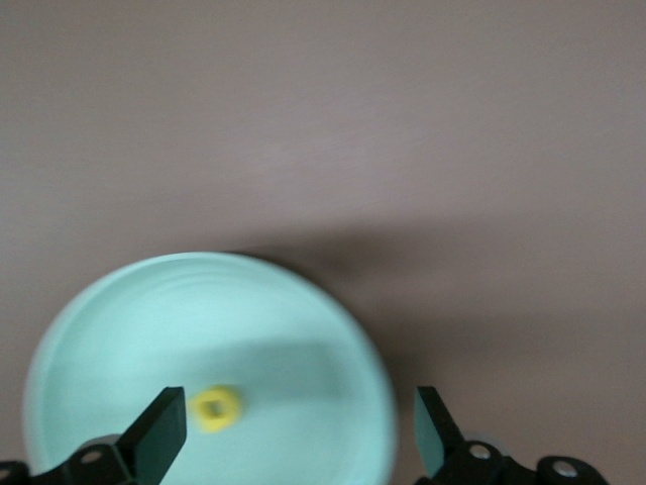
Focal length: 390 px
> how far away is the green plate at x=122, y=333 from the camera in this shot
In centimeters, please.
22.1 centimeters
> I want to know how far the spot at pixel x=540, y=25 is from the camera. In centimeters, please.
20.7 centimeters
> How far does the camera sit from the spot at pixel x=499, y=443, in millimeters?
234 millimeters
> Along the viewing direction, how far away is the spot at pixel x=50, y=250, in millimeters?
230 millimeters
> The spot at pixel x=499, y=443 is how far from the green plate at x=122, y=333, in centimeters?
23.1 centimeters
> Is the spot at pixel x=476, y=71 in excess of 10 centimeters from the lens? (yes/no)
yes
